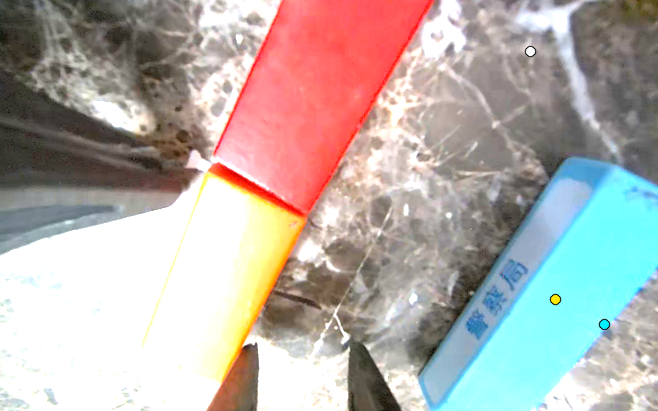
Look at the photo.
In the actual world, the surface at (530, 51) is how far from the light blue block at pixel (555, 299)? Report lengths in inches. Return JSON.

{"estimate_in": 2.5}

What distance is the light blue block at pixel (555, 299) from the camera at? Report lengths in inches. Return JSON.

{"estimate_in": 3.5}

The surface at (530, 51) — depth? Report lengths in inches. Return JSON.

{"estimate_in": 3.2}

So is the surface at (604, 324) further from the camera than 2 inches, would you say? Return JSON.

{"estimate": true}

